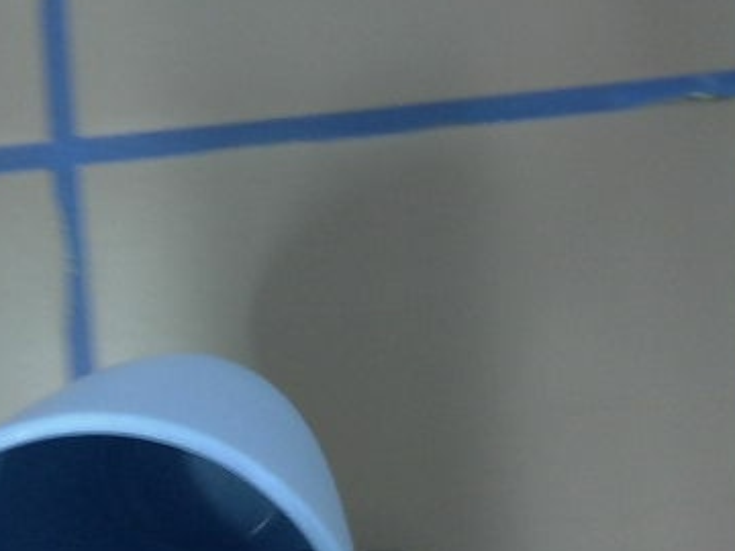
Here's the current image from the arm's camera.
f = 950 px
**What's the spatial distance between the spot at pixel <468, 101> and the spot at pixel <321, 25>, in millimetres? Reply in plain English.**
It's about 57 millimetres.

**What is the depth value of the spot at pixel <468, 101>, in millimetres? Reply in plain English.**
Approximately 332 millimetres.

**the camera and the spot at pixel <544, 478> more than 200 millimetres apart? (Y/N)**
Y

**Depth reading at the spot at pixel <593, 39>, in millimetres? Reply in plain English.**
Its depth is about 333 millimetres.

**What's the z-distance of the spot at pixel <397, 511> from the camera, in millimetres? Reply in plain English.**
That's 337 millimetres.

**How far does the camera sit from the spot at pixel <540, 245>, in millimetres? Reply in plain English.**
336 millimetres, roughly.

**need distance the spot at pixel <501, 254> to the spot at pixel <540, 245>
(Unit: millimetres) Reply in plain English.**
Approximately 14 millimetres.

